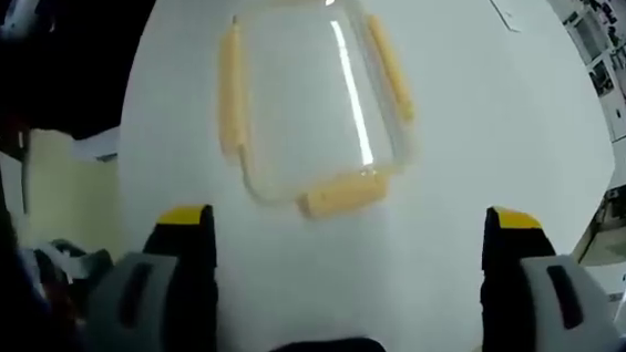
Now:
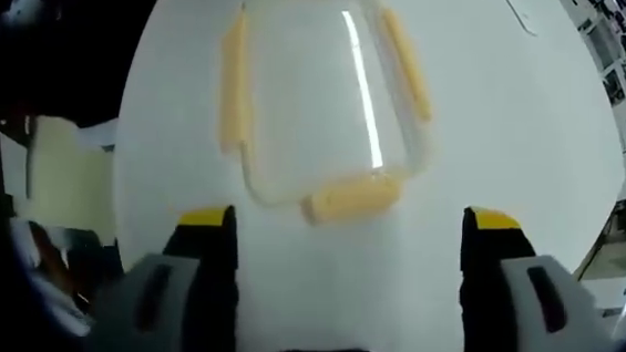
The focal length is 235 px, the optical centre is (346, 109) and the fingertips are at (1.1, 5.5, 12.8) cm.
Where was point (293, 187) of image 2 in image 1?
[289, 186]
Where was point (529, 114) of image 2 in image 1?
[513, 111]
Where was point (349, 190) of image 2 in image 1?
[341, 187]
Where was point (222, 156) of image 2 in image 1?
[221, 159]
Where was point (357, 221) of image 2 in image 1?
[349, 217]
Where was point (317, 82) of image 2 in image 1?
[308, 89]
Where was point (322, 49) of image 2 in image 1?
[312, 58]
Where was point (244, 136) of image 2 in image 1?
[242, 140]
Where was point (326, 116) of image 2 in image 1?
[317, 120]
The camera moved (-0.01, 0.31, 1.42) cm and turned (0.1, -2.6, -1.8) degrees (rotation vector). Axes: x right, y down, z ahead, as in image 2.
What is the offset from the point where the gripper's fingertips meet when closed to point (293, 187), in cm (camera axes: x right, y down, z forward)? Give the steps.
Match in image 1: (289, 186)
Lens distortion: small
Corrected for the turn = (289, 186) rotated by (-0.1, 2.6, 1.8) degrees = (298, 184)
Disparity in x = 298 − 293 = 5 px, too small to triangulate
Depth ≈ 15.0 cm
Right of the camera ≈ -3.6 cm
Down from the camera ≈ 5.3 cm
Offset = (right, down, depth) − fingertips = (-3.6, 5.3, 15.0) − (1.1, 5.5, 12.8) = (-4.7, -0.2, 2.2) cm
Is that point where the fingertips would close? no
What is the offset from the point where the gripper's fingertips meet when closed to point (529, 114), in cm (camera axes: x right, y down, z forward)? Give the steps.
Match in image 1: (513, 111)
Lens distortion: too large to triangulate
Depth ≈ 23.8 cm
Right of the camera ≈ 23.8 cm
Down from the camera ≈ 0.7 cm
Offset = (right, down, depth) − fingertips = (23.8, 0.7, 23.8) − (1.1, 5.5, 12.8) = (22.7, -4.8, 11.0) cm
Is that point where the fingertips would close? no
